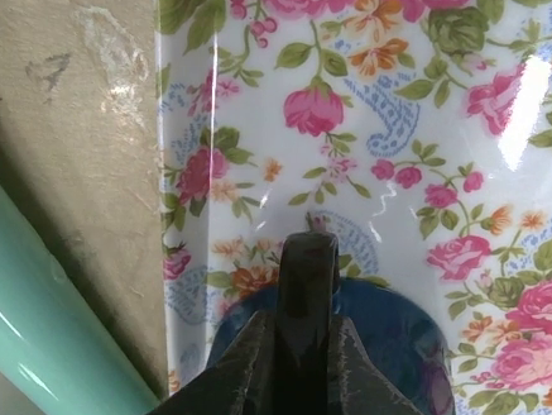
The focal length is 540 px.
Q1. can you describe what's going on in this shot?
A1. a shiny white surface printed with pink roses, orange flowers and green leaves takes up most of the view, with a dark blue rounded object on it near the bottom. a black gripper reaches in from the bottom edge in front of the blue object. on the left there's a worn beige surface with a glossy mint green object lying across it.

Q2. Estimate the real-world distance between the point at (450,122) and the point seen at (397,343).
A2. ~2.7 inches.

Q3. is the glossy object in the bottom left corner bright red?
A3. no, it's mint green

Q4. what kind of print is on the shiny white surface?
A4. flowers and leaves, with some blue paisley shapes

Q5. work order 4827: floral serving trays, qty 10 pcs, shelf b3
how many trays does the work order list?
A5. 10 pcs

